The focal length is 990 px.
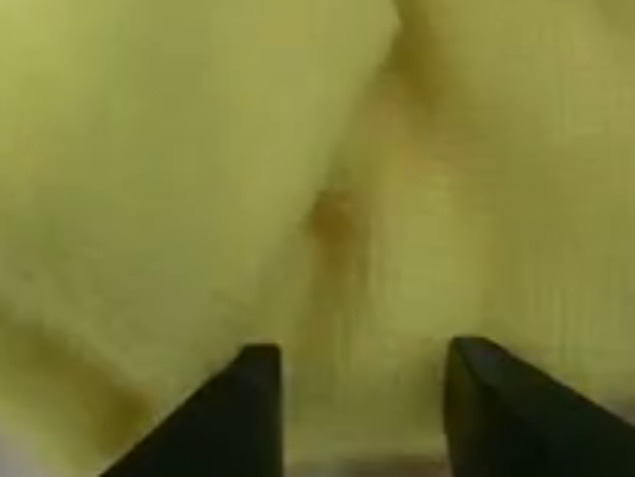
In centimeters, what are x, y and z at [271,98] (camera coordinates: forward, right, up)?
(11.4, -0.5, 1.6)

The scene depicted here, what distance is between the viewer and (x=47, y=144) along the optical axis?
0.108m

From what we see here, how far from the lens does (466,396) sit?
0.096 metres

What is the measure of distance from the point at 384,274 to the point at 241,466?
43 mm

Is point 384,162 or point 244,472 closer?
point 244,472

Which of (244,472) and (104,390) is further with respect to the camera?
(104,390)

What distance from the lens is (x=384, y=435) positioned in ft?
0.384

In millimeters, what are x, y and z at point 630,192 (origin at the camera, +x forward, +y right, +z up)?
(113, 35, 5)

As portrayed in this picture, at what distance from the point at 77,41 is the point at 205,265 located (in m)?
0.029

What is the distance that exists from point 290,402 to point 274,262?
1.6cm

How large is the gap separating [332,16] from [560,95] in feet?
0.094

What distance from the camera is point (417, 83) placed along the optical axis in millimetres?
122

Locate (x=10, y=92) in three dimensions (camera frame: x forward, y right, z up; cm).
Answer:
(10.8, -3.4, 1.6)

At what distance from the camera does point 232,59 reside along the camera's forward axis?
11.3cm

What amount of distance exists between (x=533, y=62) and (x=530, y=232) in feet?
0.068

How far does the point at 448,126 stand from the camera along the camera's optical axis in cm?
12.0

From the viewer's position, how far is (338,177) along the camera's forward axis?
0.120 metres

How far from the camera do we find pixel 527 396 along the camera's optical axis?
0.294ft

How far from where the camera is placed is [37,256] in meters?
0.109

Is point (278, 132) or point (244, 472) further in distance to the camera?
point (278, 132)
